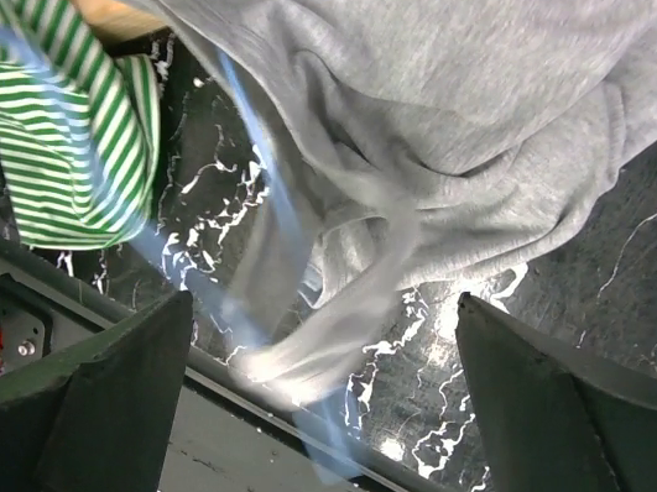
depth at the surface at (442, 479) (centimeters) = 33.9
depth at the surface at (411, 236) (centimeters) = 26.7
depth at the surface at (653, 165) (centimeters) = 25.0
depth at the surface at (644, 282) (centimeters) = 26.4
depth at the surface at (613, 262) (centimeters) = 26.8
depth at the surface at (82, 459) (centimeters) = 8.4
